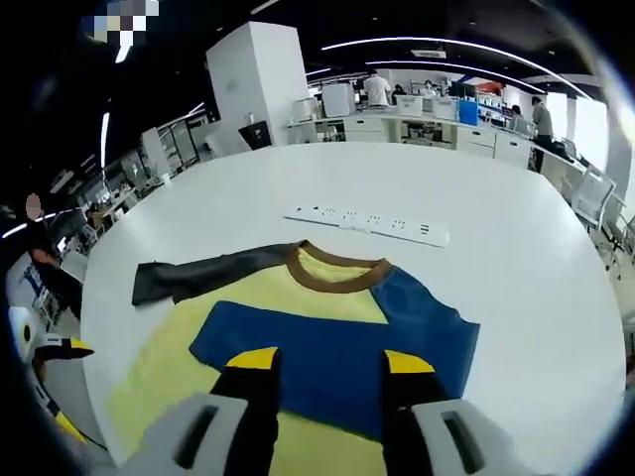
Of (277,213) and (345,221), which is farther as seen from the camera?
(277,213)

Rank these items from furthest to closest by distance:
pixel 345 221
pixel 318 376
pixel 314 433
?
pixel 345 221 > pixel 318 376 > pixel 314 433

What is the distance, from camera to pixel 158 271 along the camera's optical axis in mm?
304

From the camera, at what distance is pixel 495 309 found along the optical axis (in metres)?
0.176

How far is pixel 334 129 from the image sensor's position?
3.011m

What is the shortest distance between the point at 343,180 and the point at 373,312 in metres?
0.362

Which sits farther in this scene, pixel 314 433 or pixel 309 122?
pixel 309 122

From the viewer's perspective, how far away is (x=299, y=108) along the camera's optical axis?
1.979 metres

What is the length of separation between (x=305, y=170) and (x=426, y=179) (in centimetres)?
35.0

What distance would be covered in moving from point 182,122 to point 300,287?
6.927 metres

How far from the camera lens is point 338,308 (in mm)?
218

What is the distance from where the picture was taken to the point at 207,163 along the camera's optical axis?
1249 mm

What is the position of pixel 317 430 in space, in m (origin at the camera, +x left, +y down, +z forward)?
(0.008, 0.145, 0.127)

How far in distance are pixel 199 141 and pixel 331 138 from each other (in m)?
4.424

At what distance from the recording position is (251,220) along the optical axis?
40.8 centimetres

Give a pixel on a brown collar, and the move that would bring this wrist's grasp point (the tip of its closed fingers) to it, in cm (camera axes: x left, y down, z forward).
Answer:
(335, 270), offset (0.0, -3.6, 13.4)

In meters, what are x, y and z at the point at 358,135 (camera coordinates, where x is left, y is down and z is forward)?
(-0.329, -1.233, 1.893)

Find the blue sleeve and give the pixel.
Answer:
[337,357]

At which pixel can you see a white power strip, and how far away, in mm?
(367,224), 331 mm

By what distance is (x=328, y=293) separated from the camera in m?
0.237
